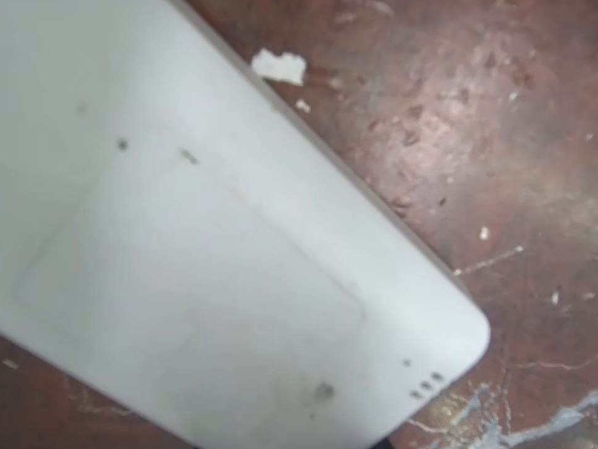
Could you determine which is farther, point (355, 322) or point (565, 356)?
point (565, 356)

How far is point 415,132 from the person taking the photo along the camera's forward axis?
0.073 metres

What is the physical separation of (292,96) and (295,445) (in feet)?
0.189

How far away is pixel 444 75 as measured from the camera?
0.069 metres

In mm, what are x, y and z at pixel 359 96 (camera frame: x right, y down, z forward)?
(10, -20, 69)

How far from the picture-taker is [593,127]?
7.5cm

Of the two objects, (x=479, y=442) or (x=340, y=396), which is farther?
(x=479, y=442)

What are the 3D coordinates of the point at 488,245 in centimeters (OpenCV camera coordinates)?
(3.7, 0.4, 8.3)

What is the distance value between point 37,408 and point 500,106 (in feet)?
0.355

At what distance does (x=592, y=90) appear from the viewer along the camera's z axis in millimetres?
72

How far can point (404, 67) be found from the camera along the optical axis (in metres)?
0.068

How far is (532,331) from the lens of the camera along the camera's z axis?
93 millimetres

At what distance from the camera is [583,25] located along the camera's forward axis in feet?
0.222

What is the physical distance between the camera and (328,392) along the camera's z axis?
0.237ft

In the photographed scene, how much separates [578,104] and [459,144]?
0.021 m

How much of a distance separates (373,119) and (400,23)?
0.048 ft

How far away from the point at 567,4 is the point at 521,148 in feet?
0.073

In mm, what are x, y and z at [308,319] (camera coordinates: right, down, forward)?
(1, 14, 66)

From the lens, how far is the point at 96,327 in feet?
0.209

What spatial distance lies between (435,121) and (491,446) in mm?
80

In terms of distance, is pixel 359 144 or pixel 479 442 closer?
pixel 359 144
